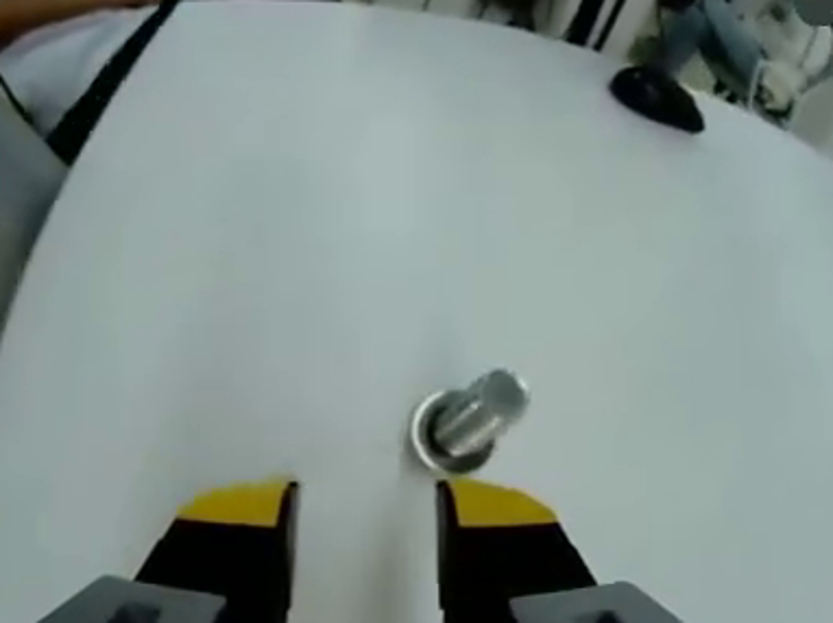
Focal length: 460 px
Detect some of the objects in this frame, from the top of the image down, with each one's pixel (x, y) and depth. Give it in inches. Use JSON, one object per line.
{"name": "black computer mouse", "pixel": [648, 92], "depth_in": 13.1}
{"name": "silver metal bolt", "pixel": [456, 432], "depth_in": 6.1}

